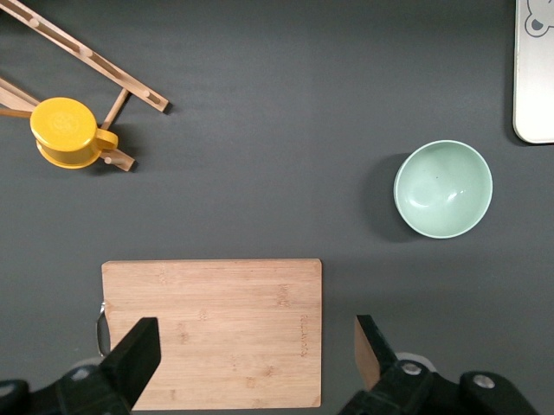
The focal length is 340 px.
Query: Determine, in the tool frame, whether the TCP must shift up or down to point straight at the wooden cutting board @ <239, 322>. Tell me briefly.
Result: You'd move down.
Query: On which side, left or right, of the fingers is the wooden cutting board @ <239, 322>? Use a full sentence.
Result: To grasp the wooden cutting board @ <239, 322>, the jaws have to slide left.
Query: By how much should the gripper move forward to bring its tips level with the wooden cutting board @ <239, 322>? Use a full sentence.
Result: Only counting the approach direction, the wooden cutting board @ <239, 322> is forward of the fingertip plane by 0.337 metres.
